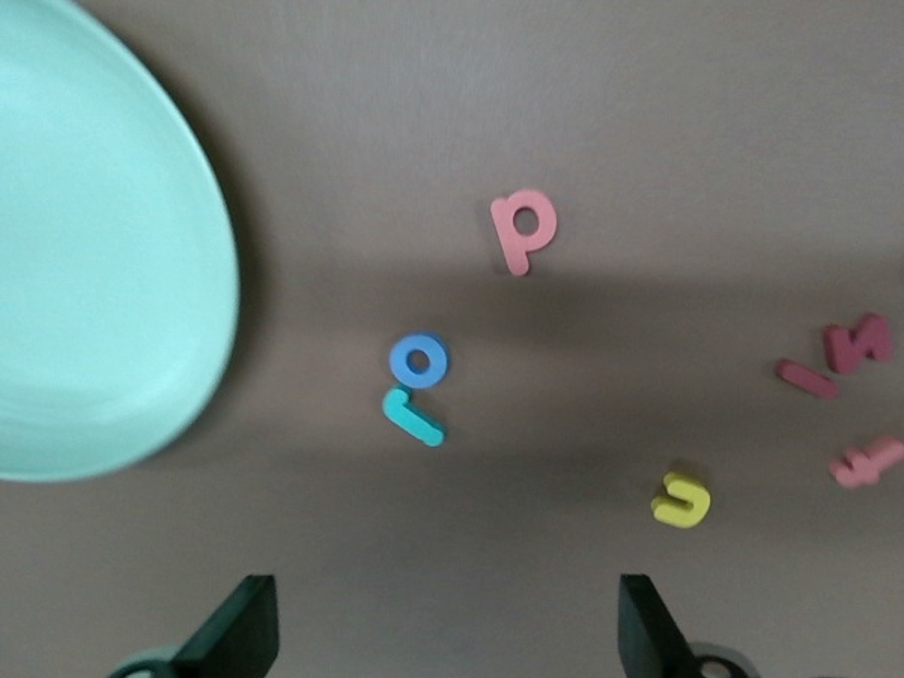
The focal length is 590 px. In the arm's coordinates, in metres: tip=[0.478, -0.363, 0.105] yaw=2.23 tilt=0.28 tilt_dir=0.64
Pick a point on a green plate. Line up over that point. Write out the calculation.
Green plate: at (118, 262)
Spot straight below the gripper: (464, 413)
Gap right in the picture ≈ -0.143 m
Gap up in the picture ≈ 0.074 m
Picture right, in the arm's axes = (cos(yaw), sin(yaw)) = (cos(2.23), sin(2.23)) = (-0.612, 0.790)
Picture up, in the arm's axes = (-sin(yaw), cos(yaw)) = (-0.790, -0.612)
Move = gap right * picture right + gap up * picture up = -0.143 * (-0.612, 0.790) + 0.074 * (-0.790, -0.612) = (0.029, -0.158) m
Target = tip + move = (0.478, -0.363) + (0.029, -0.158) = (0.507, -0.521) m
Distance to move = sqrt(0.029^2 + (-0.158)^2) = 0.161 m
Lined up before the move (within 0.02 m)? 0.161 >= 0.02, so no
